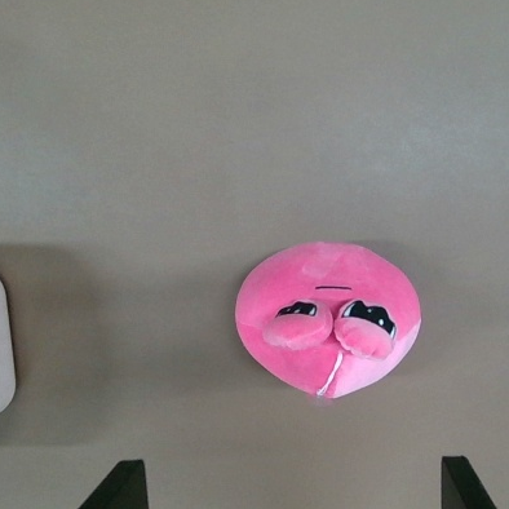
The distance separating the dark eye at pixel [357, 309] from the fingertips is 275 mm.
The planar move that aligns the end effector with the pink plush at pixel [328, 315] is 14 mm right and 2 mm up.
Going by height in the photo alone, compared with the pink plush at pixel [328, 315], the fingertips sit lower.
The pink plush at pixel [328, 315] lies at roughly 429 mm from the camera.
